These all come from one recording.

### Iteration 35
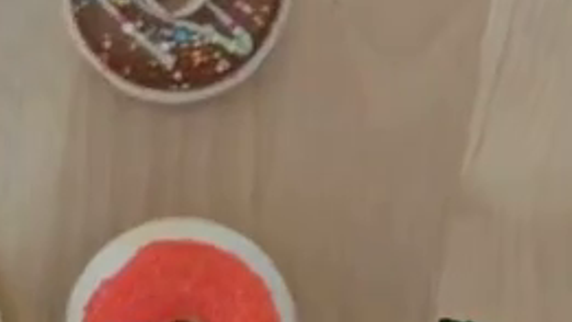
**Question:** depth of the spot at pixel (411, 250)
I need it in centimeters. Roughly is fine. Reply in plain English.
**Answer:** The picture puts the spot at pixel (411, 250) at a depth of 18 cm.

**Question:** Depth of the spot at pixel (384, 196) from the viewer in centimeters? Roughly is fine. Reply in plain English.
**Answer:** The estimated depth of the spot at pixel (384, 196) from the camera is 18 cm.


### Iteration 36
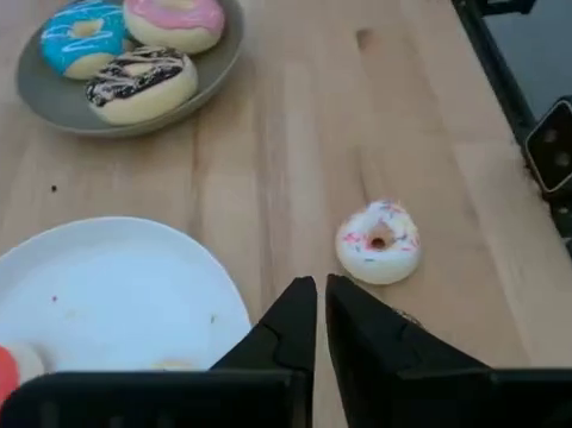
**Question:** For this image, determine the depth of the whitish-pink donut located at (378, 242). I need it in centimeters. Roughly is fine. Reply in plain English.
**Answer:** The distance from the camera to the whitish-pink donut located at (378, 242) comes out to 23 cm.

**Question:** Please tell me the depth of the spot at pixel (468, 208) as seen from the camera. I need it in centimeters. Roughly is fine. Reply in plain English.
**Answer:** The distance from the camera to the spot at pixel (468, 208) comes out to 26 cm.

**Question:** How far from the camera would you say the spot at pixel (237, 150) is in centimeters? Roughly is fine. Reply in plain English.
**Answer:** As far as I can tell, the spot at pixel (237, 150) is 30 cm from the camera.


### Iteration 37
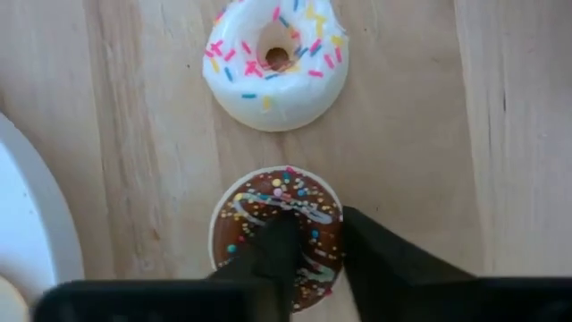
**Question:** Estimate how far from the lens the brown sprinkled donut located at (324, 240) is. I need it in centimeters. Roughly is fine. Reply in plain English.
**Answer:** The brown sprinkled donut located at (324, 240) has a depth from the camera of 9 cm.

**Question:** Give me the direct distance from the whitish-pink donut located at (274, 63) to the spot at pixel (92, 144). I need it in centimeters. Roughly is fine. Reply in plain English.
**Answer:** The distance separating the whitish-pink donut located at (274, 63) and the spot at pixel (92, 144) is roughly 8 cm.


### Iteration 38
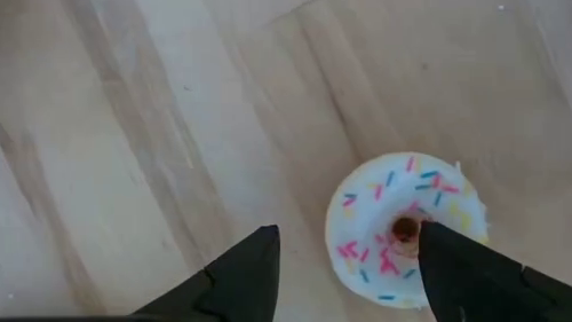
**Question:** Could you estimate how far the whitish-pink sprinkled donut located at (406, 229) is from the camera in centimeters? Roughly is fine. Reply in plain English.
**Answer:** The distance from the camera to the whitish-pink sprinkled donut located at (406, 229) comes out to 11 cm.


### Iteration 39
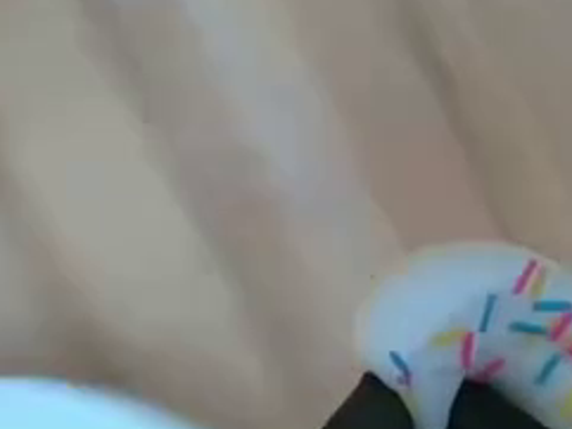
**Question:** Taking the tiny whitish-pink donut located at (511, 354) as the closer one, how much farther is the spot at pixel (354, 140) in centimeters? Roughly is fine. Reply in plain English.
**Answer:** The range offset of the spot at pixel (354, 140) beyond the tiny whitish-pink donut located at (511, 354) is 10 cm.

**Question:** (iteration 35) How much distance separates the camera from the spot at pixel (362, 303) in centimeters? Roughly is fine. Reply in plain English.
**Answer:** Relative to the camera, the spot at pixel (362, 303) sits at a depth of 18 cm.

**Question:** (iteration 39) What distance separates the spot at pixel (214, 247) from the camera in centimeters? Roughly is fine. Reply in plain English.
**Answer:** The camera is separated from the spot at pixel (214, 247) by 20 cm.

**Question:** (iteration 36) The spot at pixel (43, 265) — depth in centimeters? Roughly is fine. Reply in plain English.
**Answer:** From where the picture was taken, the spot at pixel (43, 265) is about 25 cm away.

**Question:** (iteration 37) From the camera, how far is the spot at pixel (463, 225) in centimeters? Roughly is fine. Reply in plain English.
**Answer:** The picture puts the spot at pixel (463, 225) at a depth of 11 cm.

